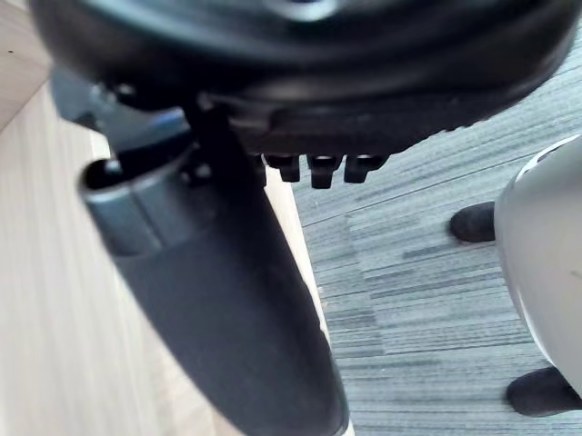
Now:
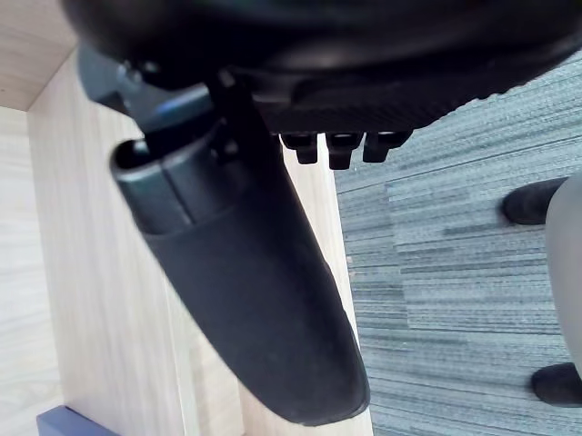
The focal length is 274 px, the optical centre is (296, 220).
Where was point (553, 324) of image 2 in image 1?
[514, 334]
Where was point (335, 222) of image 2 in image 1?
[303, 252]
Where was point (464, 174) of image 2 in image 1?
[413, 201]
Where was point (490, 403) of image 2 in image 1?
[472, 421]
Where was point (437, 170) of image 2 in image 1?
[389, 199]
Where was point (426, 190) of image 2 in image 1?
[382, 218]
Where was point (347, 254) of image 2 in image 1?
[318, 285]
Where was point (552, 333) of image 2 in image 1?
[515, 343]
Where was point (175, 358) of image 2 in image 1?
[139, 422]
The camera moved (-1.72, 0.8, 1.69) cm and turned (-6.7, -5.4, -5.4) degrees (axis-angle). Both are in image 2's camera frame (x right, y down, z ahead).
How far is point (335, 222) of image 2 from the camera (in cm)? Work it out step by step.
Match in image 1: (303, 252)
Lens distortion: small
Corrected for the turn = (303, 252) rotated by (6.7, 5.4, 5.4) degrees = (327, 222)
Disparity in x = 327 - 335 = -8 px, too small to triangulate
Estimated depth ≈ 64.9 cm
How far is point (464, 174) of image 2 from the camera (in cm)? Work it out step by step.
Match in image 1: (413, 201)
Lens distortion: small
Corrected for the turn = (413, 201) rotated by (6.7, 5.4, 5.4) degrees = (450, 180)
Disparity in x = 450 - 464 = -14 px
Pixels from centre = 450 - 296 = 154 px
Depth = (focal length × move right - pixels from centre × move ahead) / disparity = (274 × (-1.72) - 154 × 1.69) / (-14) = (-471.28 - 260.26) / (-14) = -731.54 / (-14) = 52.3 cm
